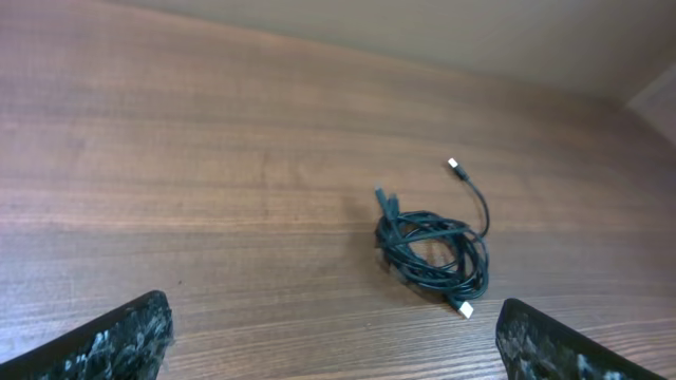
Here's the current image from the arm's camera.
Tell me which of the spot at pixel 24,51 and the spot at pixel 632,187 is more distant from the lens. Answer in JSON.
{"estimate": "spot at pixel 632,187"}
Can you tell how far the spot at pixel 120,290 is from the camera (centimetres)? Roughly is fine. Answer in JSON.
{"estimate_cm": 24}
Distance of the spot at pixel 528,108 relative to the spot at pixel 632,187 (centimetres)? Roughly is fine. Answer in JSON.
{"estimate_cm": 22}
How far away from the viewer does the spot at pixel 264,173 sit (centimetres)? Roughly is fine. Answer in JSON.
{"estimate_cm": 35}
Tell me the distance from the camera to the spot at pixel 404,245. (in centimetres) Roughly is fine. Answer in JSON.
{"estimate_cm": 31}
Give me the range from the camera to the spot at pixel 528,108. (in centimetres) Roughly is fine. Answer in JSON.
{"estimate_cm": 68}
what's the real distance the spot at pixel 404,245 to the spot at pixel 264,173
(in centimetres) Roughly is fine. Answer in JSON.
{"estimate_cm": 16}
